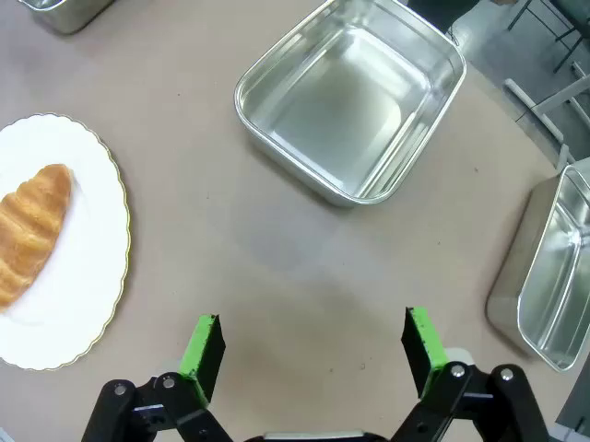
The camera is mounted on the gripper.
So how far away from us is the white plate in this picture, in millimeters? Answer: 215 millimeters
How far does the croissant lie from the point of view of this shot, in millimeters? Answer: 197 millimeters
